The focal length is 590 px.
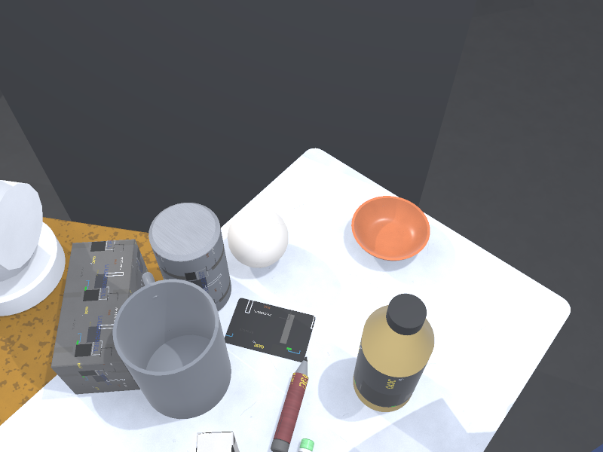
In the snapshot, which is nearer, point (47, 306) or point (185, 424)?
point (185, 424)

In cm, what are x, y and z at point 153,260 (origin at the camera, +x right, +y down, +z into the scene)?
(-16.8, 3.9, 66.5)

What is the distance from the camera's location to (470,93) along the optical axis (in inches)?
81.67

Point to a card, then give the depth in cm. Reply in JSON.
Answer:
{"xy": [270, 329], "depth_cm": 61.5}

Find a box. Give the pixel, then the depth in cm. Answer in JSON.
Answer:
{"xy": [95, 314], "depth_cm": 54.5}

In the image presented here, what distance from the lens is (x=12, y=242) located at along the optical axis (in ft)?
1.842

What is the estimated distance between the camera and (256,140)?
1.047 metres

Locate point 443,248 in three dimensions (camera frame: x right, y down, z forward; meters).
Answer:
(0.164, 0.026, 0.675)

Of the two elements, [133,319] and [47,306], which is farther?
[47,306]

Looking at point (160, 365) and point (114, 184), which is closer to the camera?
point (160, 365)

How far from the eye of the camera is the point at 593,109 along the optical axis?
2030mm

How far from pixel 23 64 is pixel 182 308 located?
0.663 meters

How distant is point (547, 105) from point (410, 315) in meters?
1.831

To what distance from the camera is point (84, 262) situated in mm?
577

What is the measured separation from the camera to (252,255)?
614 millimetres

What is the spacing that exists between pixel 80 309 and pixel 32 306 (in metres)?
0.113

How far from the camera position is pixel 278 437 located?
0.537 m

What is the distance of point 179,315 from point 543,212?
1.481m

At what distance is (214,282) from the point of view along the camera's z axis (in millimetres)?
576
